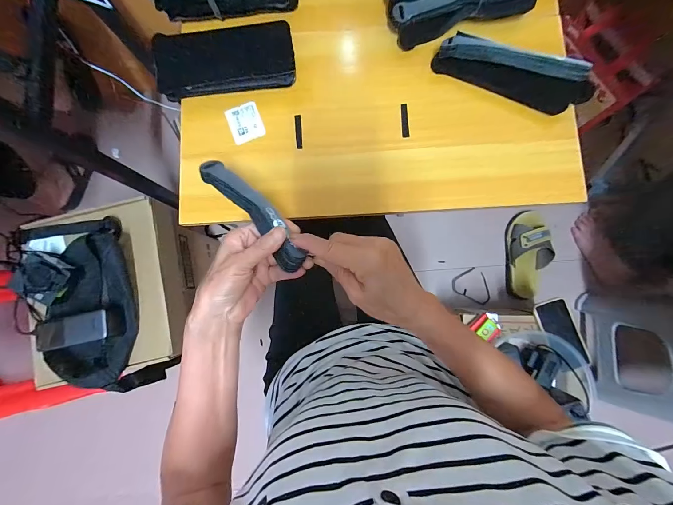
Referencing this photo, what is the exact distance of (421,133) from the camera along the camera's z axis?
44.1 cm

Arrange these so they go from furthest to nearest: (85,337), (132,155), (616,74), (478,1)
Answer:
1. (132,155)
2. (616,74)
3. (85,337)
4. (478,1)

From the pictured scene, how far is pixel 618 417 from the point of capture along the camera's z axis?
0.79 meters

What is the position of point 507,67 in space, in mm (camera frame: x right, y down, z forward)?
(246, -266, 421)

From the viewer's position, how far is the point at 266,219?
0.952ft

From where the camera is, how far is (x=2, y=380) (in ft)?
3.09

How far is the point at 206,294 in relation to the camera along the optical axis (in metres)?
0.26

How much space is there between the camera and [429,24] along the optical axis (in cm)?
42.9

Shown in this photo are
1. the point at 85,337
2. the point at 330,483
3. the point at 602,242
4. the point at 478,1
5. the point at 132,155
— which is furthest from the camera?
the point at 132,155

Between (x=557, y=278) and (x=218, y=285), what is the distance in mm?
1078

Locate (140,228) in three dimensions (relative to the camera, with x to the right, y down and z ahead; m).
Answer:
(-0.392, -0.047, 0.584)

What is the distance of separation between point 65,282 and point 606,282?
1.29m

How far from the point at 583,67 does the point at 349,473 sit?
534 mm

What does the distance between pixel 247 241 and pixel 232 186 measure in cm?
7.2

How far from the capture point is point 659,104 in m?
0.67

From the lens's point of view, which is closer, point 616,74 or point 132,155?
point 616,74

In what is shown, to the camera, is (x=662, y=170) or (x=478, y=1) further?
(x=662, y=170)

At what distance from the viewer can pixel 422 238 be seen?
0.92 m

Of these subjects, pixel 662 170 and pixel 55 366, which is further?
pixel 662 170

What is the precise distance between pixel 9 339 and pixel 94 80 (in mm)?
881

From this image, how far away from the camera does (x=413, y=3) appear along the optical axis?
0.42m

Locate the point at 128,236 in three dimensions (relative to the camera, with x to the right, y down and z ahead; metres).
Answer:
(-0.411, -0.032, 0.579)

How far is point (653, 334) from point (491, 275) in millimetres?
358
